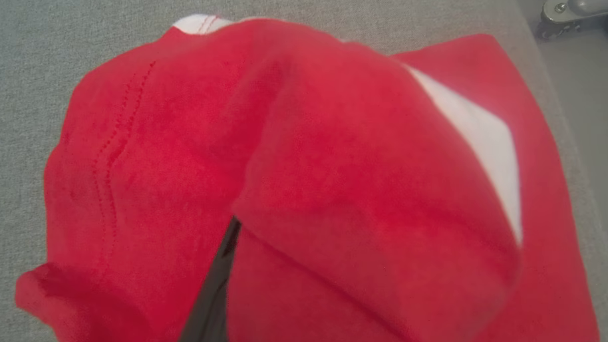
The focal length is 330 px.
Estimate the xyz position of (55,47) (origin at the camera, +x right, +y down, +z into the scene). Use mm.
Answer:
(-173, -86, 199)

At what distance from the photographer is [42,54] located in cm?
19.9

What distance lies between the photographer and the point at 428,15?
0.622 ft

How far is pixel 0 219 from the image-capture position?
0.17m

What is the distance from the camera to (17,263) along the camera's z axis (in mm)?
163

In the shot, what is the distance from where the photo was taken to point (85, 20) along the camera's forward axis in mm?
204

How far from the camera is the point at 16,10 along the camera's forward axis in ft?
0.71

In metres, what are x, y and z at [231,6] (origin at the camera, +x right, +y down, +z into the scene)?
(-0.045, -0.103, 0.195)

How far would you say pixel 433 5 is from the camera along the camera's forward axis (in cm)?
19.1

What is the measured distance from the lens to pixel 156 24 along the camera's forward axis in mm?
196

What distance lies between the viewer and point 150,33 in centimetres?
19.5
